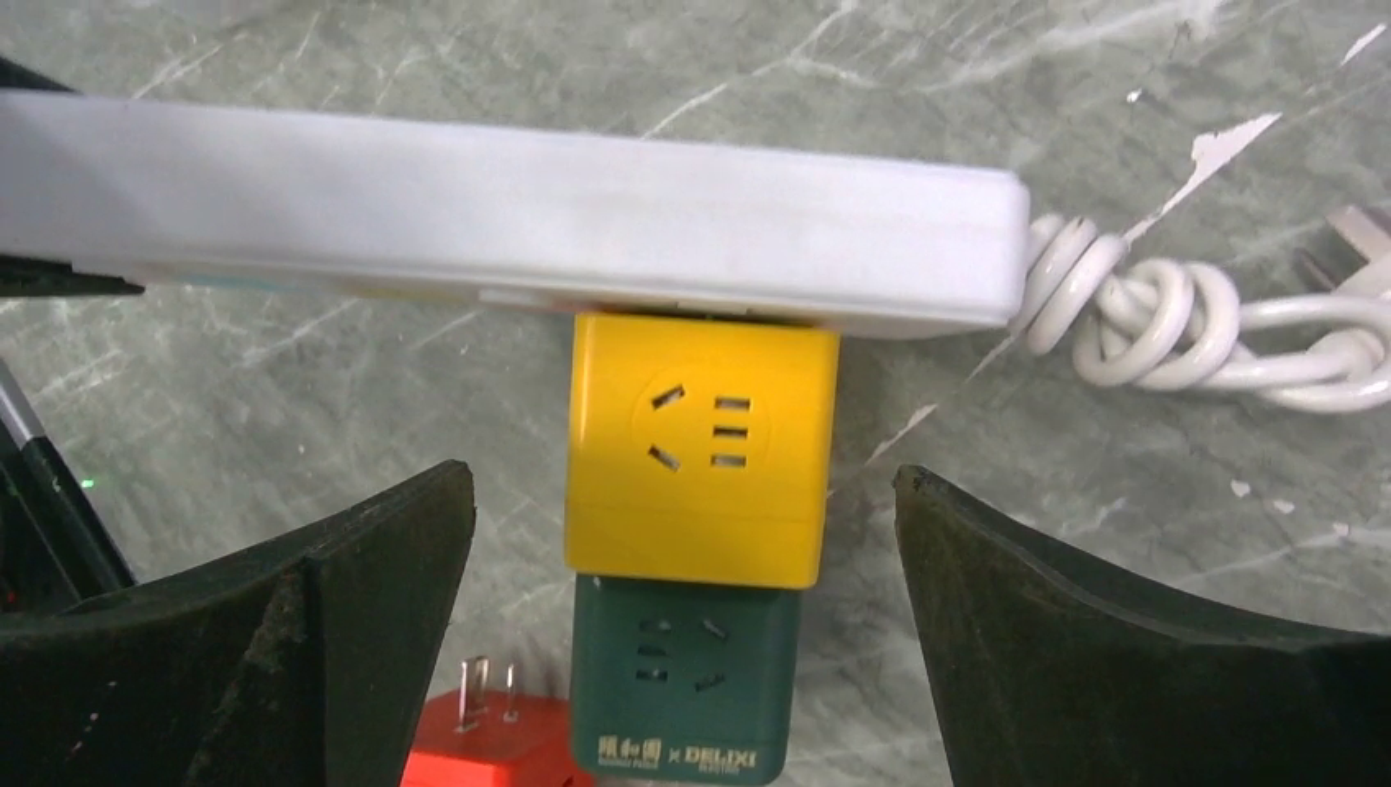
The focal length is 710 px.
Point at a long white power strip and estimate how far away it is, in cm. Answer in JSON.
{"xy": [156, 192], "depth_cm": 13.1}
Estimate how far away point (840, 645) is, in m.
0.225
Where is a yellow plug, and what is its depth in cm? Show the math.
Position in the image: (702, 394)
Edge pixels: (690, 581), (708, 319)
Apparent span = √((708 − 690)² + (581 − 319)²) = 263 px
Real span ≈ 5.7 cm
Depth = focal length × real span / apparent span = 710 × 5.7 / 263 = 15.4 cm
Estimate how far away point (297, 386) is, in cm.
29.1
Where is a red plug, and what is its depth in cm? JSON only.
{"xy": [489, 733], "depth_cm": 22.0}
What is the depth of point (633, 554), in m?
0.154
